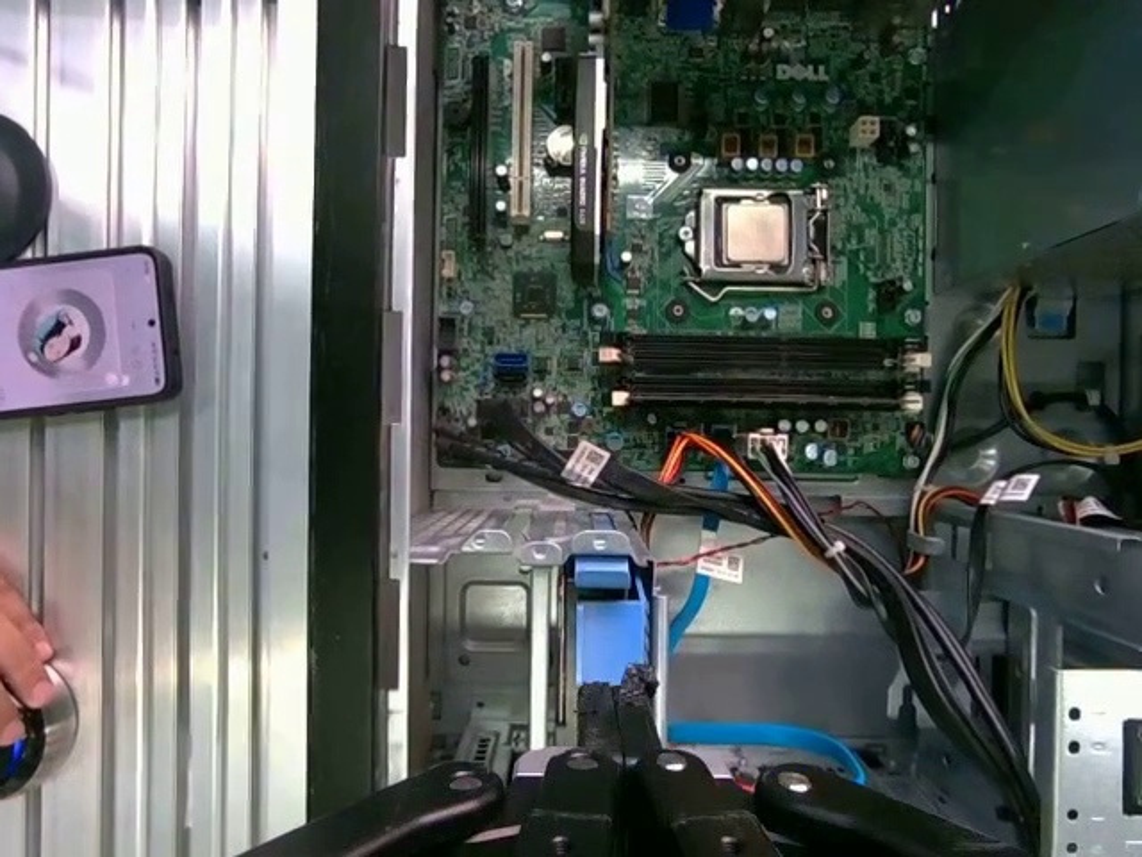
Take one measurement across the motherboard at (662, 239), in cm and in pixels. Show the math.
Actual size ≈ 24.2 cm
Opposite edges: (439, 239), (925, 239)
Size in pixels = 925 - 439 = 486 px
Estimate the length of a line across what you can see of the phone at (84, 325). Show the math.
Actual size ≈ 8.0 cm
Opposite edges: (78, 253), (92, 410)
Size in pixels = √((92 - 78)² + (410 - 253)²) = 158 px
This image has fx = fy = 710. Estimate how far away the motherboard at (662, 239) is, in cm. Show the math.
Distance = focal length · actual size / size in pixels = 710 · 24.2 / 486 = 35.4 cm
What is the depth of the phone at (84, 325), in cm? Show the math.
Distance = focal length · actual size / size in pixels = 710 · 8.0 / 158 = 35.9 cm
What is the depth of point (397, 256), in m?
0.201
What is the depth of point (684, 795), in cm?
11.1
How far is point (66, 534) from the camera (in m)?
0.370
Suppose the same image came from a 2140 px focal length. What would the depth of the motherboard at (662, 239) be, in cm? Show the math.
Distance = focal length · actual size / size in pixels = 2140 · 24.2 / 486 = 106.6 cm
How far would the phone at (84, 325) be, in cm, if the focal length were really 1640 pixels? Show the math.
Distance = focal length · actual size / size in pixels = 1640 · 8.0 / 158 = 83.0 cm
